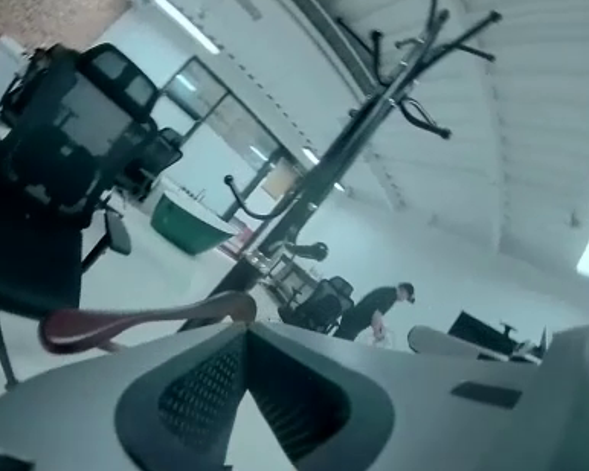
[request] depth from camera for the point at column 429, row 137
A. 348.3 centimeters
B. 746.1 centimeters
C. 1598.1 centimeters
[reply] A. 348.3 centimeters
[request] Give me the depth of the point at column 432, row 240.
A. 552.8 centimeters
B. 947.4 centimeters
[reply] A. 552.8 centimeters
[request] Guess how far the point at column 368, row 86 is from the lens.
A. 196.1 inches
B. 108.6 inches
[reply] B. 108.6 inches
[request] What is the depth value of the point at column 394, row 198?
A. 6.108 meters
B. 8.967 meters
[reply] A. 6.108 meters
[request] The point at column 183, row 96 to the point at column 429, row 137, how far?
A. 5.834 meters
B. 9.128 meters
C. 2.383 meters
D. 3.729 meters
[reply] A. 5.834 meters
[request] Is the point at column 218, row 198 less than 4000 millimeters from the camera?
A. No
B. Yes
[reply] A. No
